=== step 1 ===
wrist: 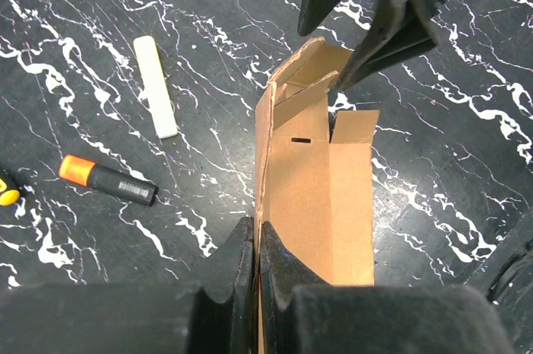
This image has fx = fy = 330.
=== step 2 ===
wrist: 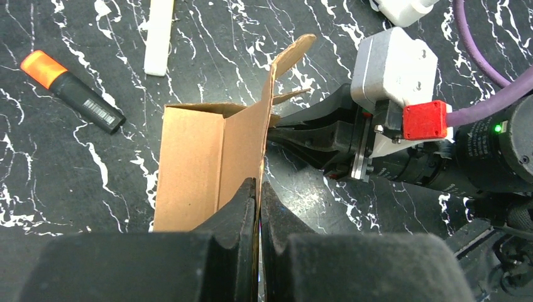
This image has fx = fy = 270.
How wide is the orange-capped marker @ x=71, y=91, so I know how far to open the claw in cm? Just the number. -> 2.7
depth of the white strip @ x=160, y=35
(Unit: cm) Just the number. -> 30.1
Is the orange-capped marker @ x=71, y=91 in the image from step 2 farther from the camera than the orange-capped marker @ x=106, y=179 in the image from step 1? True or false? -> False.
